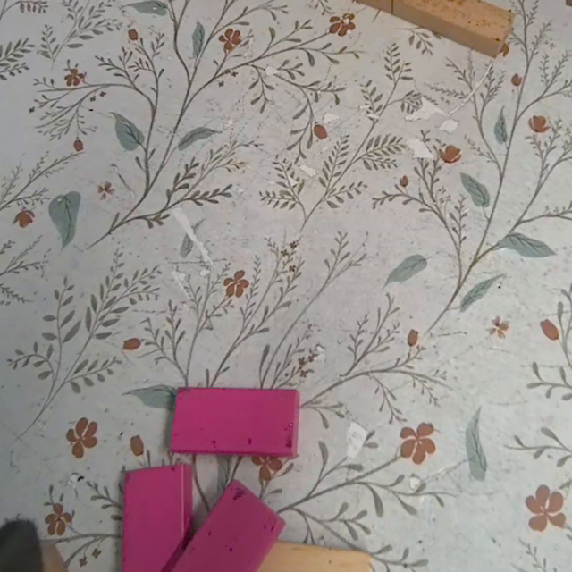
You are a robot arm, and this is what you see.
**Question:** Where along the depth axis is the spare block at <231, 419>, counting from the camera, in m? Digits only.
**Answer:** 0.288

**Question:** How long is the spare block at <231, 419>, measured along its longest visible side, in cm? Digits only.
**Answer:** 6.1

